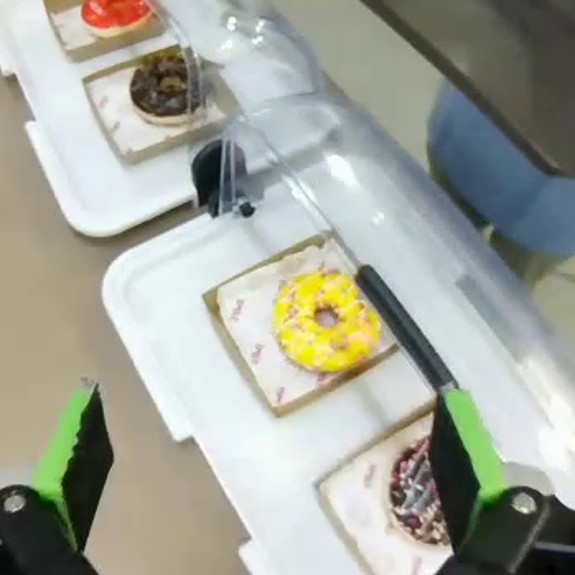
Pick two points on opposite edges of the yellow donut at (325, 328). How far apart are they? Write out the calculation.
Real span ~ 8.9 cm
Opposite edges: (327, 272), (327, 371)
Span in pixels = 371 - 272 = 99 px
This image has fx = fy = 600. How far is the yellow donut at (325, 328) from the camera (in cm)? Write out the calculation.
Depth = focal length * real span / span in pixels = 600 * 8.9 / 99 = 53.9 cm
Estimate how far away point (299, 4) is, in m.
2.100
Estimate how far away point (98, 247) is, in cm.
58.0
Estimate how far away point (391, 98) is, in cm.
185.9
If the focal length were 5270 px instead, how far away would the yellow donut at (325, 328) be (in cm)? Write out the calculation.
Depth = focal length * real span / span in pixels = 5270 * 8.9 / 99 = 473.8 cm
